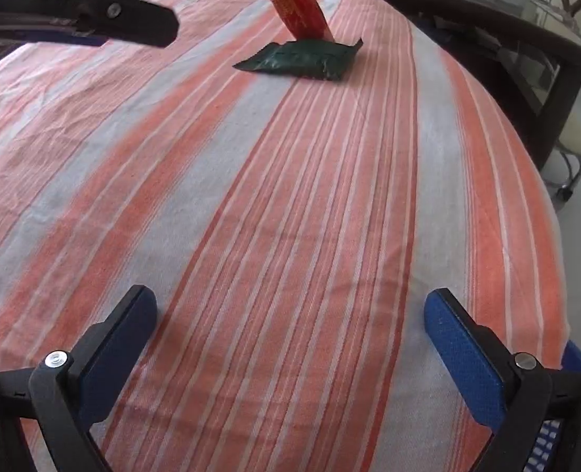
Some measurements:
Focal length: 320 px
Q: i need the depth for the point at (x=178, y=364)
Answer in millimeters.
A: about 100mm
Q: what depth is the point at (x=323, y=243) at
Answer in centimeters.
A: about 12.7cm
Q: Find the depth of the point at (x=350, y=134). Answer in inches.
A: about 6.4in
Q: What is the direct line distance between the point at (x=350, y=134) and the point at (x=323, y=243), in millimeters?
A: about 69mm
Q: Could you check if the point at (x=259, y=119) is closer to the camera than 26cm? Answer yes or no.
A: yes
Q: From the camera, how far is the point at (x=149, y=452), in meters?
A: about 0.081m
